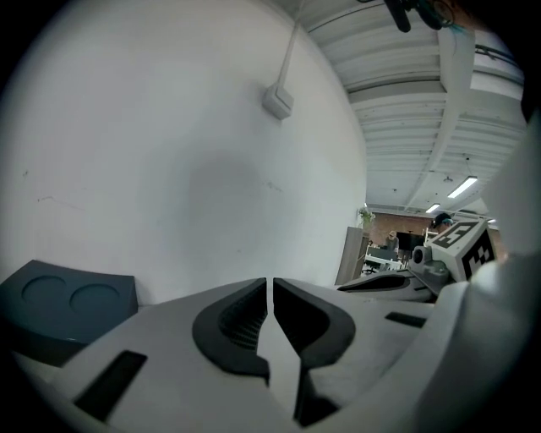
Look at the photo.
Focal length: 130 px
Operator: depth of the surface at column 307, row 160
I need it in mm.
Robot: 467
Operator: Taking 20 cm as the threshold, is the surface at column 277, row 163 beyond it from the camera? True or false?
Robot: True
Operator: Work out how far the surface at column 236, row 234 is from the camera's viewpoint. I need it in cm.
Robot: 29.5
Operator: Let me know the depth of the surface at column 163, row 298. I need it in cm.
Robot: 18.8
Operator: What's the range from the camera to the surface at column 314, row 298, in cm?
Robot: 6.9
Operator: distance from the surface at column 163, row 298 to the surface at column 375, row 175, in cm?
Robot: 416.7
